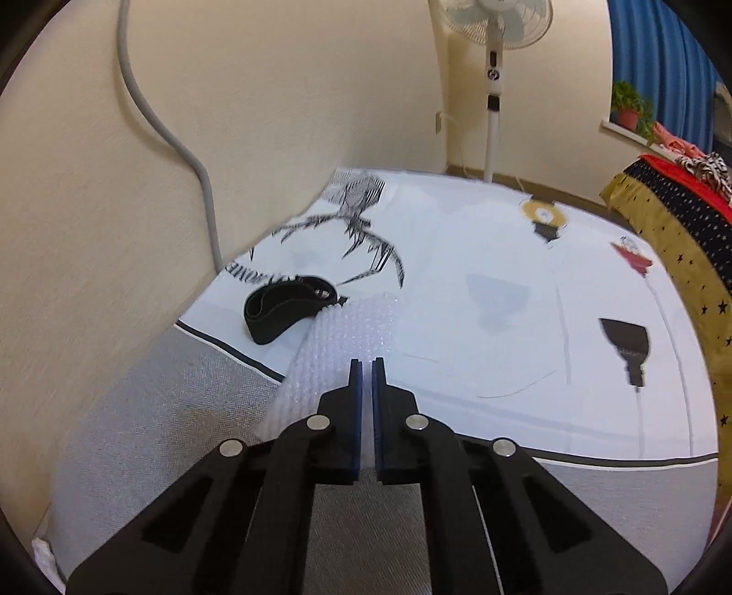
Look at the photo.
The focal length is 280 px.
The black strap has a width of three centimetres.
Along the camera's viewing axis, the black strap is eighteen centimetres out.
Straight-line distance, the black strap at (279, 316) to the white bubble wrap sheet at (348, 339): five centimetres.
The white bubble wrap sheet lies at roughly eighteen centimetres from the camera.
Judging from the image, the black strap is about six centimetres long.
